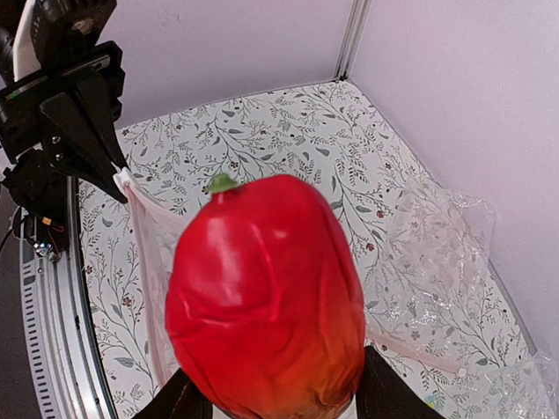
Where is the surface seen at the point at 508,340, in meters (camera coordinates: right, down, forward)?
(0.440, 0.252, 0.423)

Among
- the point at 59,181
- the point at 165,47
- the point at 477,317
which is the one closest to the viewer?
the point at 477,317

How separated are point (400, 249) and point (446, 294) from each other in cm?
12.2

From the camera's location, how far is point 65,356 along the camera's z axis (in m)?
0.345

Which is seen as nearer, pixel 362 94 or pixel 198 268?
pixel 198 268

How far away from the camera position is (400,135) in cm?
68.0

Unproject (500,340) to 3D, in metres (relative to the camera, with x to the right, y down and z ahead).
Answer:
(0.417, 0.248, 0.423)

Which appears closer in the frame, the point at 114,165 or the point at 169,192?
the point at 114,165

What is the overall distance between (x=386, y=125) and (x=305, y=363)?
2.294 feet

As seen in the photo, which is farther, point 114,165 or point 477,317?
point 477,317

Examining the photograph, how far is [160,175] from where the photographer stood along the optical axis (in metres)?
0.534

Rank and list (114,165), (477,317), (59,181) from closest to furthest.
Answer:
(114,165)
(477,317)
(59,181)

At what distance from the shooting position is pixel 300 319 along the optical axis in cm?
6.6

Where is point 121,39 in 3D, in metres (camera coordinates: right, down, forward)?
(-0.314, -0.336, 0.471)

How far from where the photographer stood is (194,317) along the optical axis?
0.209 ft

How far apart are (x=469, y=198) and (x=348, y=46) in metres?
0.502

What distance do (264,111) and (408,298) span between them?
0.489 metres

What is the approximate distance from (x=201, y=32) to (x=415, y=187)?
1.830 feet

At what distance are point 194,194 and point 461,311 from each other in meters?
0.526

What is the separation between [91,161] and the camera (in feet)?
0.501

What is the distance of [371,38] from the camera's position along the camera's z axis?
645mm

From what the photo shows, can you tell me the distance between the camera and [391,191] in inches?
22.50

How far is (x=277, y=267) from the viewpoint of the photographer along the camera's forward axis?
0.063 meters
